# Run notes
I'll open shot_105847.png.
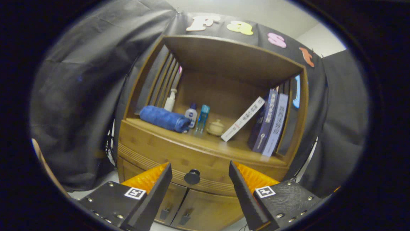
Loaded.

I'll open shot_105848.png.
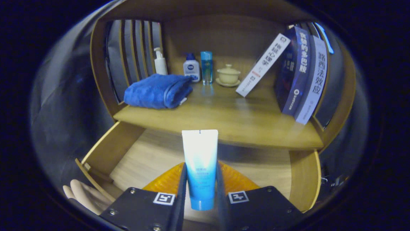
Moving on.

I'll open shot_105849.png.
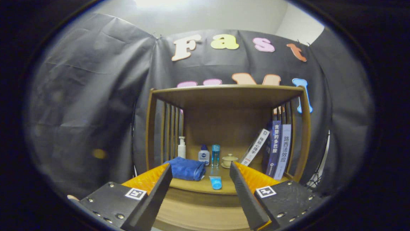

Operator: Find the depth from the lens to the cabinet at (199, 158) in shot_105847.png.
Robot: 0.269 m
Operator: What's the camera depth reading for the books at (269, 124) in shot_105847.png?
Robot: 0.362 m
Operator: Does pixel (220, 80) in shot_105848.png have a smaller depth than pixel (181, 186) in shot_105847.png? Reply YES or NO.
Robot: NO
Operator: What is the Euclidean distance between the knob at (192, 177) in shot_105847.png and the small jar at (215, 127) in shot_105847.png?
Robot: 0.305 m
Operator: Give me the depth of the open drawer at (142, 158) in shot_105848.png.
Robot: 0.262 m
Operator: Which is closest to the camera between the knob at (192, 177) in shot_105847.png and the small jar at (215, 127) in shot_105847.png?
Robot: The knob
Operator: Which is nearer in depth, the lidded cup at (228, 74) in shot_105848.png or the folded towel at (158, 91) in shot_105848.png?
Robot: The folded towel
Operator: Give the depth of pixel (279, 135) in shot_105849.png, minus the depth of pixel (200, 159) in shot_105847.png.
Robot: 0.091 m
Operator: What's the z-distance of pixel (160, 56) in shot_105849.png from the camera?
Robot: 0.885 m
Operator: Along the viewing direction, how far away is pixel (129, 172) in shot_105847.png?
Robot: 0.277 m
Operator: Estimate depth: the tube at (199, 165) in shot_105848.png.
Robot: 0.115 m
